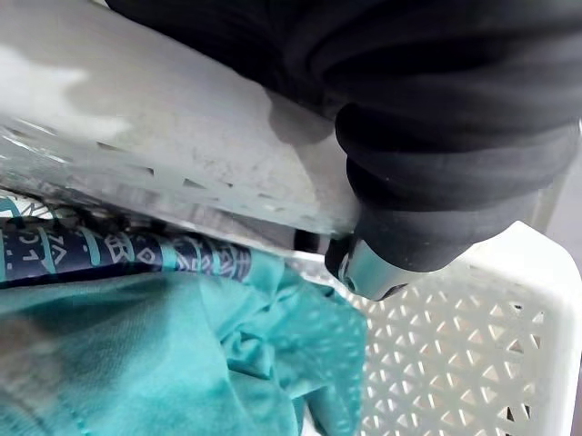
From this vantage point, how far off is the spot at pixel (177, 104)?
Roughly 63 mm.
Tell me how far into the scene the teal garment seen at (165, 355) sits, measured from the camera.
Estimated at 93 mm.
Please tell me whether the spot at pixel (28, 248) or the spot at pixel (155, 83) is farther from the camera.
The spot at pixel (28, 248) is the farther one.
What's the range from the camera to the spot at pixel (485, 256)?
The spot at pixel (485, 256) sits about 106 mm away.
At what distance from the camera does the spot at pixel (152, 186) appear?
93 mm from the camera.
